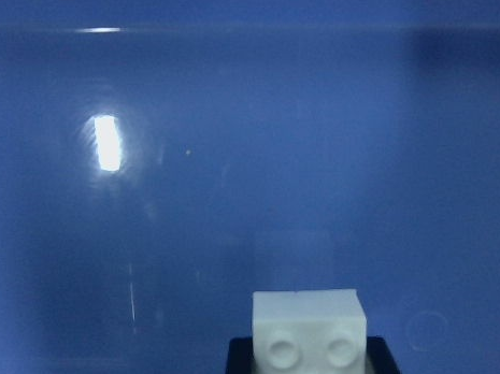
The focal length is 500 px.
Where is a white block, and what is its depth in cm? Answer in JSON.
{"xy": [309, 333], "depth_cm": 14.1}
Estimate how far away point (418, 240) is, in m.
0.18
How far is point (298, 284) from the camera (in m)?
0.18
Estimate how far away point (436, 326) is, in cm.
18.6
